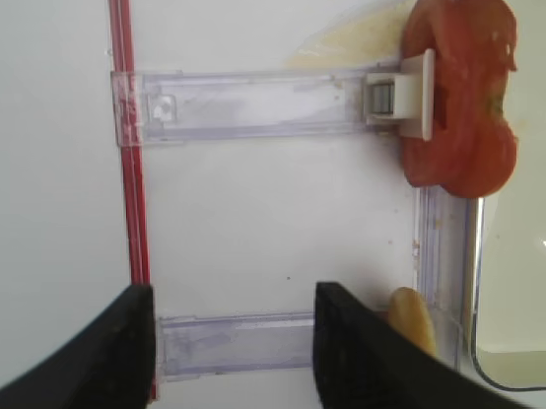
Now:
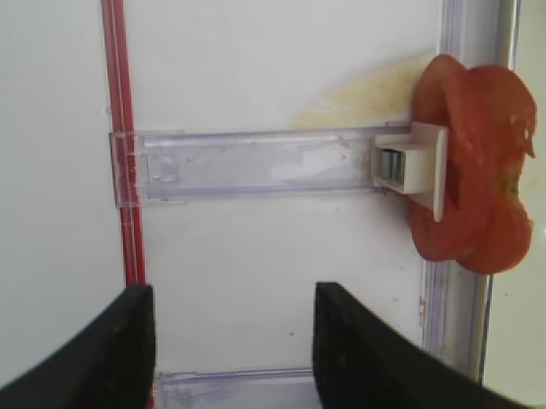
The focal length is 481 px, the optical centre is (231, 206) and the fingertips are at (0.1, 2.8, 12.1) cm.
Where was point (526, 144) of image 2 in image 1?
[508, 60]
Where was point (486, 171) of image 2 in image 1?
[471, 86]
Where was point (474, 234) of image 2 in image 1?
[461, 152]
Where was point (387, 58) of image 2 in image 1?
[377, 1]
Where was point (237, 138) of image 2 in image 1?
[234, 79]
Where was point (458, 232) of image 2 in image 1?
[446, 151]
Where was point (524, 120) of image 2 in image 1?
[505, 35]
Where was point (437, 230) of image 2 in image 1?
[426, 153]
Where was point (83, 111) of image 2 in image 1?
[85, 51]
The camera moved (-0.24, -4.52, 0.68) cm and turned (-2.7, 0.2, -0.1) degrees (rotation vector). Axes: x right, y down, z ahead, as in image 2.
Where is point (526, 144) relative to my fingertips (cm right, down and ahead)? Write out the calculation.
Match in image 1: (508, 60)
Lens distortion: small
With the camera's turn undone = (508, 60) rotated by (2.7, -0.2, 0.1) degrees = (510, 36)
Shift in y = 36 - 144 = -108 px
Pixels from centre = 36 - 206 = -170 px
Depth = (focal length × move down - pixels from centre × move ahead) / shift = (481 × (-4.52) - (-170) × 0.68) / (-108) = (-2174.12 - (-115.6)) / (-108) = -2058.52 / (-108) = 19.1 cm
Right of the camera ≈ 11.6 cm
Down from the camera ≈ -2.4 cm
From the fingertips = (right, down, depth) - fingertips = (11.6, -2.4, 19.1) - (0.1, 2.8, 12.1) = (11.5, -5.2, 7.0) cm
Is that point where the fingertips would close? no
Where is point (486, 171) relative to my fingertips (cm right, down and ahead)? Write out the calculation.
Match in image 1: (471, 86)
Lens distortion: small
With the camera's turn undone = (471, 86) rotated by (2.7, -0.2, 0.1) degrees = (472, 62)
Shift in y = 62 - 171 = -109 px
Pixels from centre = 62 - 206 = -144 px
Depth = (focal length × move down - pixels from centre × move ahead) / shift = (481 × (-4.52) - (-144) × 0.68) / (-109) = (-2174.12 - (-97.92)) / (-109) = -2076.2 / (-109) = 19.0 cm
Right of the camera ≈ 9.9 cm
Down from the camera ≈ -1.4 cm
From the fingertips = (right, down, depth) - fingertips = (9.9, -1.4, 19.0) - (0.1, 2.8, 12.1) = (9.8, -4.2, 6.9) cm
Is that point where the fingertips would close? no
